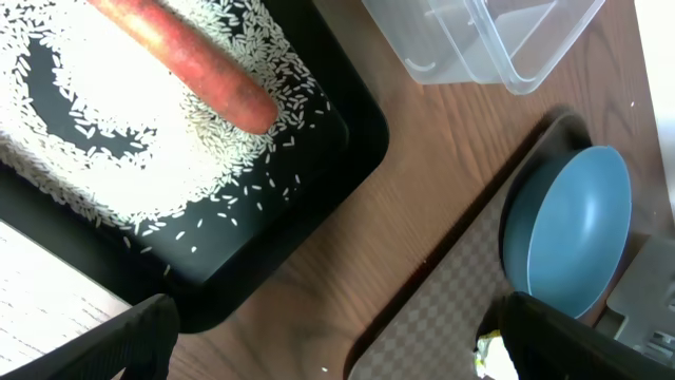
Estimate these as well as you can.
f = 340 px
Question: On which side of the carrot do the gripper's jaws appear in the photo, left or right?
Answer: right

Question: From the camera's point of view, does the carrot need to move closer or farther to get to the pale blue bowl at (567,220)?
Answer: farther

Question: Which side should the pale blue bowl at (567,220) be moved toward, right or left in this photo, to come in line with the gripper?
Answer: left

